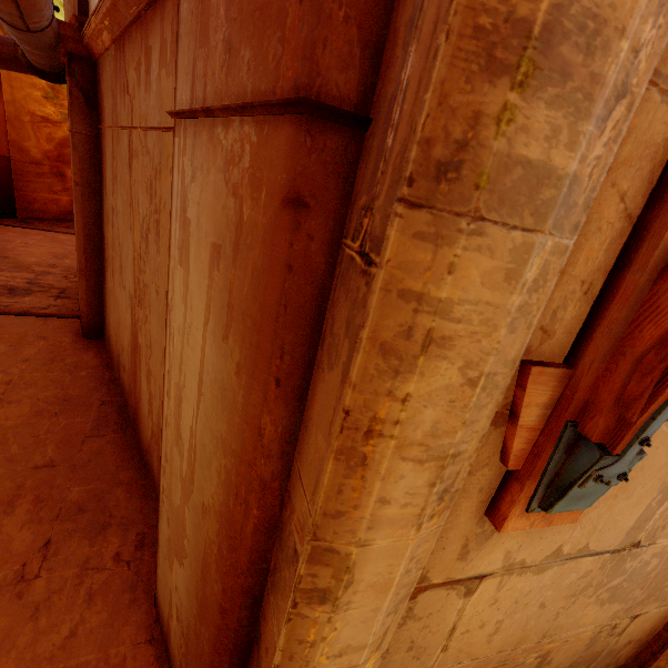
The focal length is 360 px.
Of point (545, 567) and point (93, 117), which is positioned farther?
point (93, 117)

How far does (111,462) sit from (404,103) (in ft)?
13.9

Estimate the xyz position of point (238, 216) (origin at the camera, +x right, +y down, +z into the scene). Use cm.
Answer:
(-28, -34, 102)

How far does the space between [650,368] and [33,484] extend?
14.5 feet

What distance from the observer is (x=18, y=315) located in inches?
234

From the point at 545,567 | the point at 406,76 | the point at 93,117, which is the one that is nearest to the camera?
the point at 406,76

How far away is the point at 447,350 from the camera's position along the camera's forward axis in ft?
2.03

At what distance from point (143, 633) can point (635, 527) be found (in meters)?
2.97

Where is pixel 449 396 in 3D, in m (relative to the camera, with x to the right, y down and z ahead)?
(0.22, 0.12, 0.67)

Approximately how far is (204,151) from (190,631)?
2.22 m

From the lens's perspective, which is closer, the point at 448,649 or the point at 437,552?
the point at 437,552

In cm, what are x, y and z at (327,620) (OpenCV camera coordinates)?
(-2, 71, 87)

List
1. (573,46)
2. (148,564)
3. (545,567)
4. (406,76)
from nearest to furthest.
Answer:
1. (573,46)
2. (406,76)
3. (545,567)
4. (148,564)

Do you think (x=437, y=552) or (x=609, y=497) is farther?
(x=609, y=497)

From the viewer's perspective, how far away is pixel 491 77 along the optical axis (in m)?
0.46

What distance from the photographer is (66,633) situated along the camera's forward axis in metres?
2.29

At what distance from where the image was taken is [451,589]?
3.96 ft

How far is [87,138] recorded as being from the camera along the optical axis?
4732mm

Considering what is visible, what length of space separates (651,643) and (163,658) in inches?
121

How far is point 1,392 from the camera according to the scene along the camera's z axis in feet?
13.8

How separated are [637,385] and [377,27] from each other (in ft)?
3.07

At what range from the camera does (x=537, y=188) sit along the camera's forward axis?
1.77 feet

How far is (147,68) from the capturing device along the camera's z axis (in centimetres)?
257
